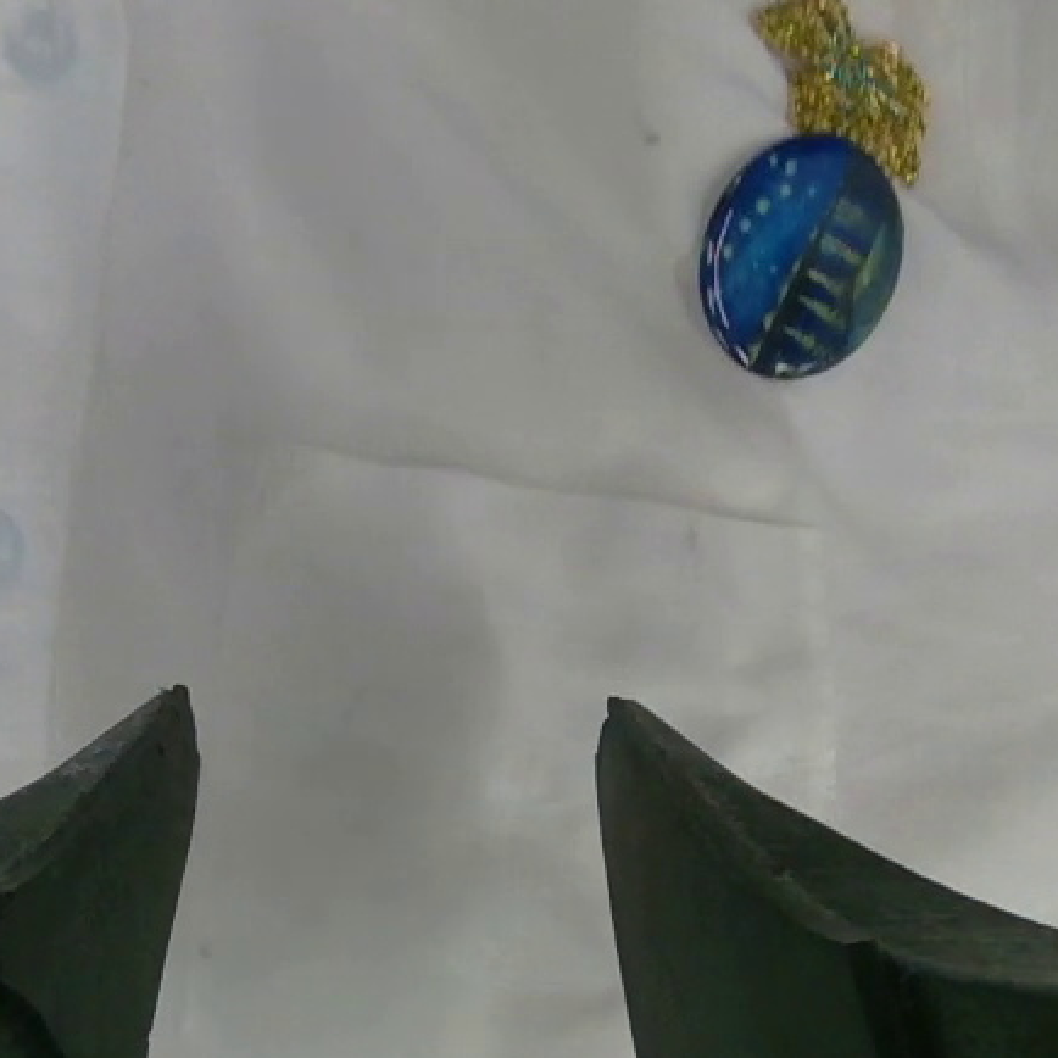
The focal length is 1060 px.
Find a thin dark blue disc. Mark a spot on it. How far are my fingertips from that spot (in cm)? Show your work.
Where the fingertips would meet: at (396, 718), depth: about 14.9 cm
Thin dark blue disc: at (808, 220), depth: about 18.4 cm
Ahead = object depth - fingertip depth = 18.4 - 14.9 = 3.5 cm
Right of the fingertips: about 7.2 cm
Down from the fingertips: about -8.3 cm
Straight-line distance = sqrt(ahead^2 + right^2 + down^2) = sqrt(3.5^2 + 7.2^2 + (-8.3)^2) = 11.5 cm
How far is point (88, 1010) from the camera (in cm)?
9.4
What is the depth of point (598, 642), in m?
0.187
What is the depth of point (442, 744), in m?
0.182
